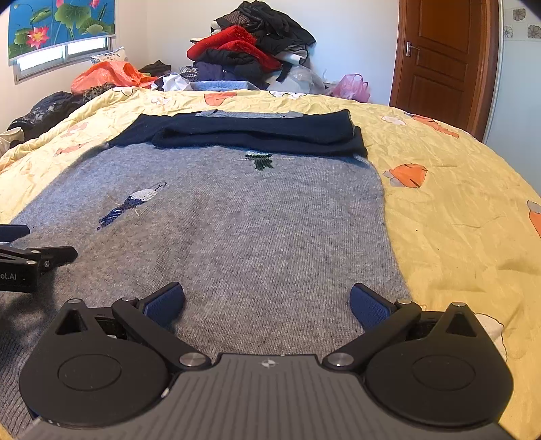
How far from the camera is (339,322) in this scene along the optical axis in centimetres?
13.1

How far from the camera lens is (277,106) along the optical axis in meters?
0.533

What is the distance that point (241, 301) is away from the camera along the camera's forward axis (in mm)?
142

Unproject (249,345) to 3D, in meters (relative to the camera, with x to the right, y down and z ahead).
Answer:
(-0.009, 0.060, 0.120)

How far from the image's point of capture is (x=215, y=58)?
1446mm

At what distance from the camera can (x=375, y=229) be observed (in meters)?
0.192

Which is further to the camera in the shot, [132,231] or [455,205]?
[455,205]

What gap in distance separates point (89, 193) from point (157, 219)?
0.123 meters

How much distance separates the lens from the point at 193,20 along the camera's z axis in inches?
75.16

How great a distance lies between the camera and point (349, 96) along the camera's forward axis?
178.0 cm

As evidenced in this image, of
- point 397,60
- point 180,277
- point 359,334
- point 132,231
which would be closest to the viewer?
point 359,334

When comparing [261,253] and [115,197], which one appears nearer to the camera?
[261,253]

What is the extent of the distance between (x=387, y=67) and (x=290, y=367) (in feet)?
8.286

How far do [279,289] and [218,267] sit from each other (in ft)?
0.140

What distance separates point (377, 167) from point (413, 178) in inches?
1.92

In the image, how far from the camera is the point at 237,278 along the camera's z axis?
0.156m

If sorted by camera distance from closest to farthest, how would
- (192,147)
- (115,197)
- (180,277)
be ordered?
(180,277), (115,197), (192,147)

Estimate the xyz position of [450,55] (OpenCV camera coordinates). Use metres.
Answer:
(1.674, -1.578, 1.443)

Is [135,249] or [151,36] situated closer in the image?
[135,249]

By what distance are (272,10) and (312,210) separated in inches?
86.19

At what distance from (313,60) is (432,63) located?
1.139 metres

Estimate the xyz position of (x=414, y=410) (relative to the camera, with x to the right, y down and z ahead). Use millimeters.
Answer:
(30, 37, 35)

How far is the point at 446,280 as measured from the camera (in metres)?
0.149
